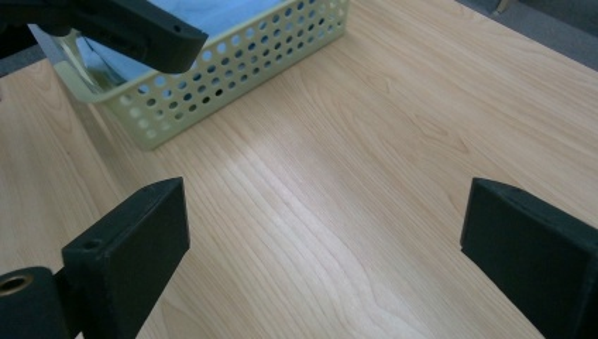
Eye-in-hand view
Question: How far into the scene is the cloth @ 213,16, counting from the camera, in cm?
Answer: 36.1

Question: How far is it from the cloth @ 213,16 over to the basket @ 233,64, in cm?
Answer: 11.7

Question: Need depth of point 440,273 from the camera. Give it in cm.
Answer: 23.0

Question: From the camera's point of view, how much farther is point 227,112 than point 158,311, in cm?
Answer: 9.3

